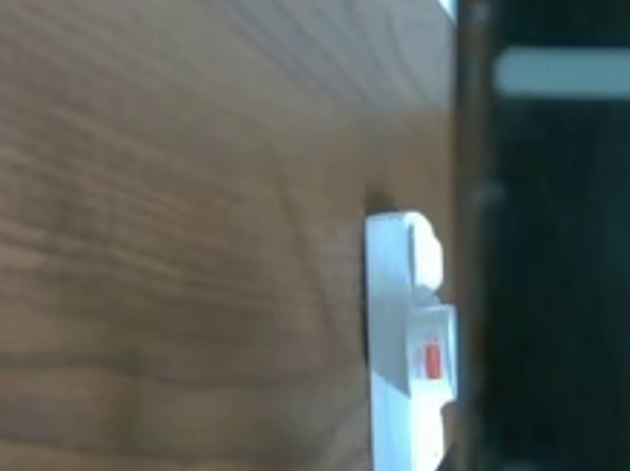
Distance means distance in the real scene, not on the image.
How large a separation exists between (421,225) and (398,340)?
0.07m

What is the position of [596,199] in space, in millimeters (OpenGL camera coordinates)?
(15, 2, -48)

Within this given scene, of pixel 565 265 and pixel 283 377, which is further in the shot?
pixel 283 377

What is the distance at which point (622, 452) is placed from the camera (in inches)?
2.07

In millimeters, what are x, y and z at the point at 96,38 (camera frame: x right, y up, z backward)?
(-68, 64, -324)

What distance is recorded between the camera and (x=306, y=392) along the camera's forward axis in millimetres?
449

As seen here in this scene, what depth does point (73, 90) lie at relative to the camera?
0.31 meters

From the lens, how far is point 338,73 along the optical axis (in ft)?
1.72

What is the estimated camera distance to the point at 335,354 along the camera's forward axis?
486 millimetres

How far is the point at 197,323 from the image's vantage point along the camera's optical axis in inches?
14.42

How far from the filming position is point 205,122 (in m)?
0.38

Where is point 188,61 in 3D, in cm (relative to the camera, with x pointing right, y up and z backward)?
(-4.6, 6.7, -37.6)

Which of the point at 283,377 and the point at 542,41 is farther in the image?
the point at 283,377

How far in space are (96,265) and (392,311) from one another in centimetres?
23.7

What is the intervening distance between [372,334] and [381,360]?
0.049 feet

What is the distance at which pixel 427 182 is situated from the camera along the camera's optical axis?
67.3 centimetres

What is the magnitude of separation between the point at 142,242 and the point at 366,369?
21.7 centimetres

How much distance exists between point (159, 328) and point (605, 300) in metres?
0.30

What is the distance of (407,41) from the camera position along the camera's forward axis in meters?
0.66
